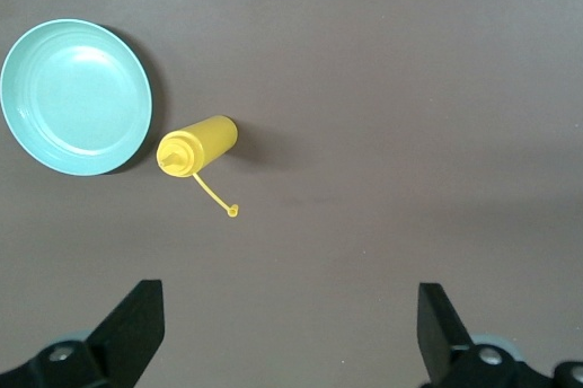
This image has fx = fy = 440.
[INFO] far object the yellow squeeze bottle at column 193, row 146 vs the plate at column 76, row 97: plate
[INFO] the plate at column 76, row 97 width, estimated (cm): 19.9
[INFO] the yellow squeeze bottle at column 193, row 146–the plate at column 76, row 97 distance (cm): 24.8
